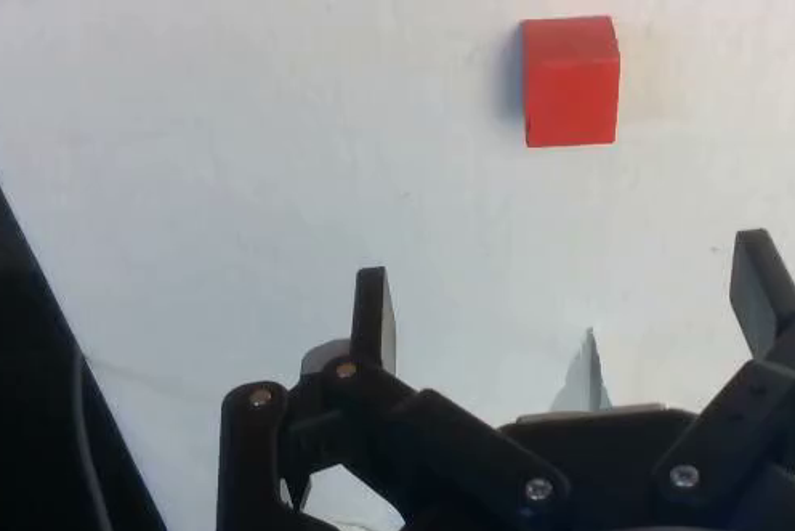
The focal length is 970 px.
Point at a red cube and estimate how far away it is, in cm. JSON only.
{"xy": [573, 56], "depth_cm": 50.6}
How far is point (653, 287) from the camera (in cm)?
67.4
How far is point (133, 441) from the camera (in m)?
0.805
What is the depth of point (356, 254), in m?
0.657
